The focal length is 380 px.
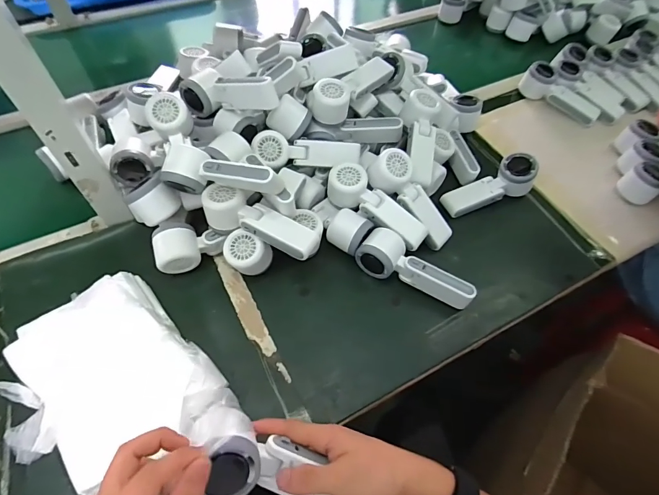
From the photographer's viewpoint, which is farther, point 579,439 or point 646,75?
point 579,439

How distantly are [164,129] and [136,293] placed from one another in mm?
234

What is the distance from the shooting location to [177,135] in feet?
1.832

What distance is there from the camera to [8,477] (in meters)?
0.414

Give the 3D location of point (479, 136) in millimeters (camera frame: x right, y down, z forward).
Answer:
(291, -215, 746)

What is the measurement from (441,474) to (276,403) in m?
0.204

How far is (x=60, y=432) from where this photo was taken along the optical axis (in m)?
0.395

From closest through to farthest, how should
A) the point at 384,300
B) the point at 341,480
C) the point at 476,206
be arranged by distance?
the point at 341,480, the point at 384,300, the point at 476,206

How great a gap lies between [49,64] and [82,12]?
0.173 m

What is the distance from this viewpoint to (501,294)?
0.555m

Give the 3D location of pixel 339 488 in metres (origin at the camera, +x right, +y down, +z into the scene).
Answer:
(0.008, 0.201, 0.321)

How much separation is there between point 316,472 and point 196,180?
37.5 cm

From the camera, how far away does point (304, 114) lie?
589mm

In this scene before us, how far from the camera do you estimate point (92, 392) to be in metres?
0.420

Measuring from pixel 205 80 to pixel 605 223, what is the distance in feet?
2.268

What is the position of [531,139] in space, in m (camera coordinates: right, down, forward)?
(0.416, -0.223, 0.788)

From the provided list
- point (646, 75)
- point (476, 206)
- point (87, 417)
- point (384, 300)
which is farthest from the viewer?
point (646, 75)

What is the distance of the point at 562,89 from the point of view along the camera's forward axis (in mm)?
779

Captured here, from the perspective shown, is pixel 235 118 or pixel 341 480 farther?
pixel 235 118

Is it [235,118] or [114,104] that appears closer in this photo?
[235,118]

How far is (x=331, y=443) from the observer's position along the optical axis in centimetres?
34.5

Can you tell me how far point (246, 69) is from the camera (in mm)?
615
